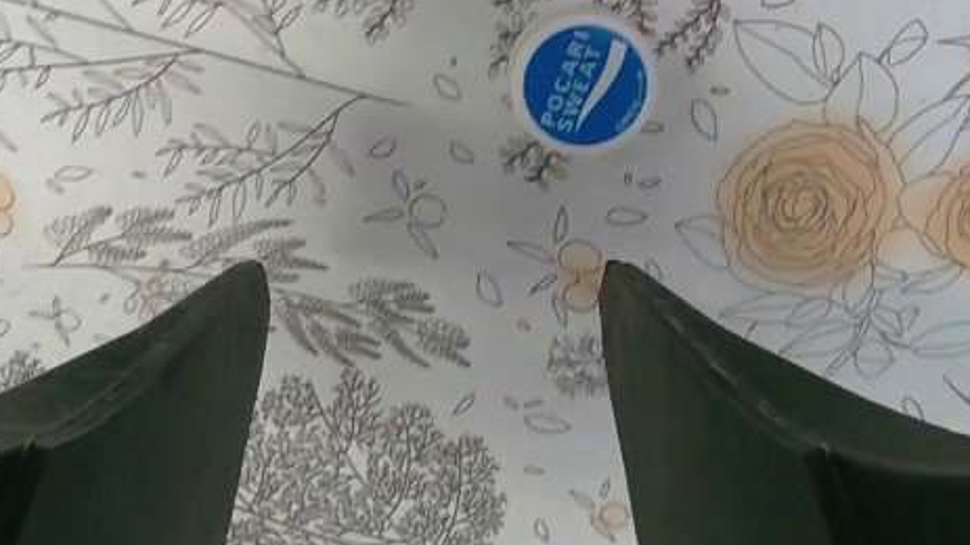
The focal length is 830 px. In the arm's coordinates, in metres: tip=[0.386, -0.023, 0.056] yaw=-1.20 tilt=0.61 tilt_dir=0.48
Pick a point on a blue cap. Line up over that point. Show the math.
Blue cap: pixel (581, 66)
Where the gripper would land: (449, 210)
Error right in the picture ≈ 0.027 m
Error up in the picture ≈ 0.036 m
Picture right, in the arm's axes = (cos(yaw), sin(yaw)) = (cos(-1.20), sin(-1.20)) = (0.362, -0.932)
Picture up, in the arm's axes = (-sin(yaw), cos(yaw)) = (0.932, 0.362)
Move = error right * picture right + error up * picture up = 0.027 * (0.362, -0.932) + 0.036 * (0.932, 0.362) = (0.043, -0.012) m
New position = tip + move = (0.386, -0.023) + (0.043, -0.012) = (0.429, -0.035) m
Distance to move = sqrt(0.043^2 + (-0.012)^2) = 0.045 m
Lined up before the move (within 0.02 m)? 0.045 >= 0.02, so no
